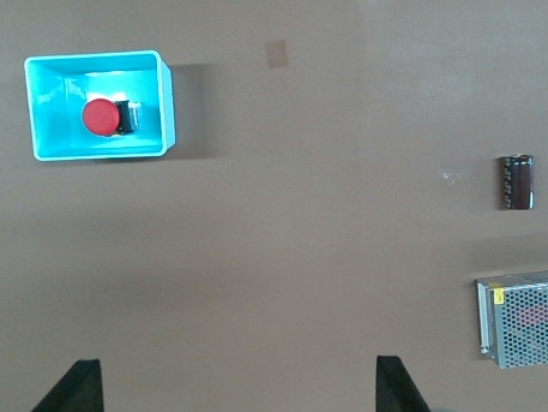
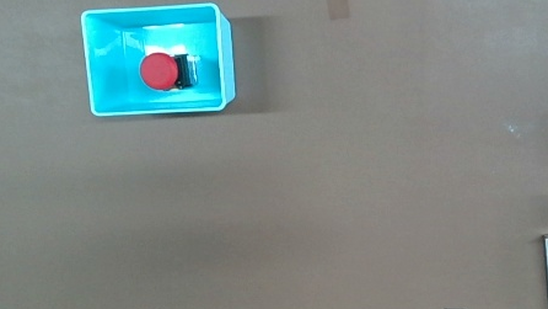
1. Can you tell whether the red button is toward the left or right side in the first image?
left
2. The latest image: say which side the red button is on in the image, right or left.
left
